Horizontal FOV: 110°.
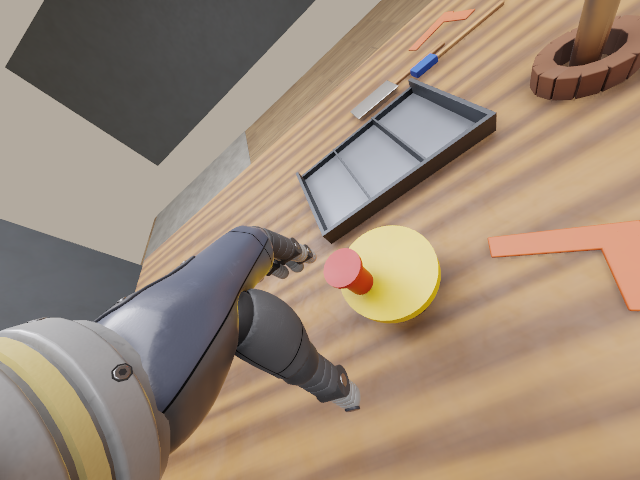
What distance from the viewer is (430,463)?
0.241 m

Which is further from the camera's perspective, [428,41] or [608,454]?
[428,41]

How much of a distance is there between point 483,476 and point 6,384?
344 mm

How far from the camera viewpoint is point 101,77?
514.6 centimetres

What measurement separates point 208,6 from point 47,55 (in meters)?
3.496

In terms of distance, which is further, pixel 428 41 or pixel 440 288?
pixel 428 41

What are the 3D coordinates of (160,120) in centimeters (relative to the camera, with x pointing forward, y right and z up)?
(602.0, -426.9, 319.9)

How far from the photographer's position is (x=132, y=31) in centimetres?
480.2

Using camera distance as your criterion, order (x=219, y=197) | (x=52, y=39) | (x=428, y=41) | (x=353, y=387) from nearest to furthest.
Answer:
(x=353, y=387) → (x=428, y=41) → (x=219, y=197) → (x=52, y=39)

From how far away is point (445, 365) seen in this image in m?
0.271

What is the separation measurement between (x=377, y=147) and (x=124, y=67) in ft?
24.678

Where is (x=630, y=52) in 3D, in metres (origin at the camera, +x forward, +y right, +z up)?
(0.283, 0.391, 0.236)

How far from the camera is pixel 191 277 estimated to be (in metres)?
0.084

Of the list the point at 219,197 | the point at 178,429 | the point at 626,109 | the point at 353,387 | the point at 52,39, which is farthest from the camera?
the point at 52,39

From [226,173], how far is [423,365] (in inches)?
141.43

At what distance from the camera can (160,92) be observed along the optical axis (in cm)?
562.2

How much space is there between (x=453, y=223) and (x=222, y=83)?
7.363 metres

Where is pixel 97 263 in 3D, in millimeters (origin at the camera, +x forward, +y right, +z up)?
(2899, -2869, -303)

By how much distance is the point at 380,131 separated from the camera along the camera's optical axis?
0.524 metres

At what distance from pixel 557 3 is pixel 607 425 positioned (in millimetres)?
673

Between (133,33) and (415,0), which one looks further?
(133,33)

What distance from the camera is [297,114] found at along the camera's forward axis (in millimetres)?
2915

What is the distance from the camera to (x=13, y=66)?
4671 mm
